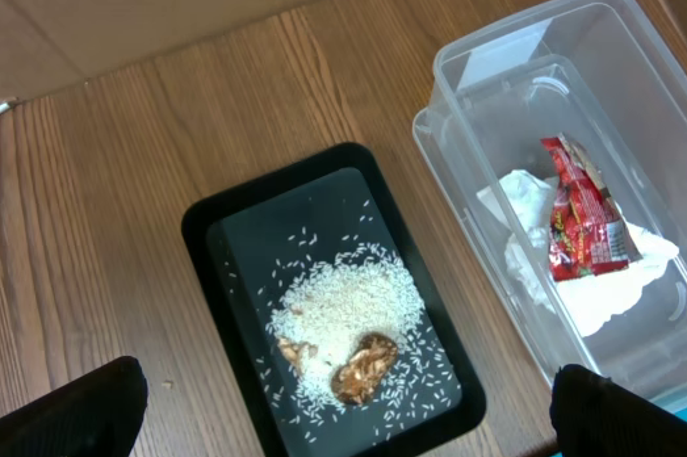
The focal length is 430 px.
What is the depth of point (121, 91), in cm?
44.4
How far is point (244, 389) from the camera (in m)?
0.38
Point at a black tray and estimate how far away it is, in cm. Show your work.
Position in the image: (315, 196)
Edges: (230, 360), (429, 279)
Size in pixels = √((429 − 230)² + (360 − 279)²) = 215 px
Real size ≈ 20.0 cm
Depth = focal length × real size / size in pixels = 430 × 20.0 / 215 = 40.0 cm
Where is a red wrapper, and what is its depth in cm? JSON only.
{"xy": [593, 248], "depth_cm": 35.9}
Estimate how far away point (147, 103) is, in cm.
44.2
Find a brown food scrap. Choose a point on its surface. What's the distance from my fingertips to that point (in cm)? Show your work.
Where the fingertips would meet: pixel (347, 382), depth ≈ 9.5 cm
Brown food scrap: pixel (356, 380), depth ≈ 38.0 cm
Forward = object depth − fingertip depth = 38.0 − 9.5 = 28.5 cm
Right of the fingertips ≈ 0.6 cm
Down from the fingertips ≈ 9.9 cm
Distance = √(forward² + right² + down²) = √(28.5² + 0.6² + 9.9²) = 30.2 cm
